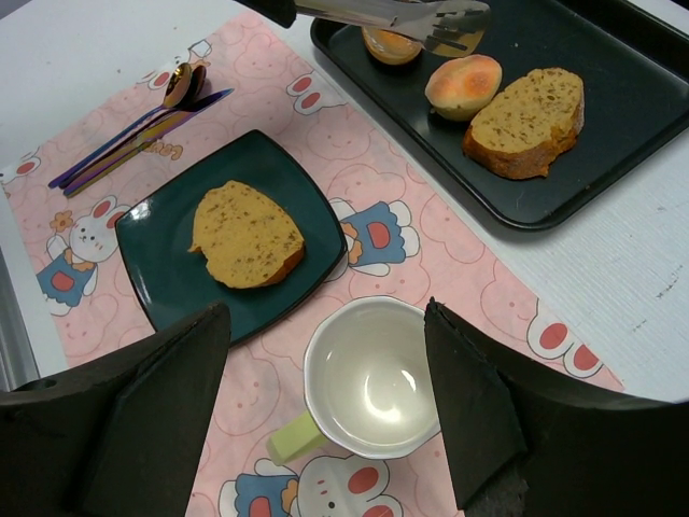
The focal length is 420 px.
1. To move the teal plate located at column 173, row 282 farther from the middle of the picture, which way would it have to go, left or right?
left
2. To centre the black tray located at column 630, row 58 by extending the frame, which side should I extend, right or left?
right
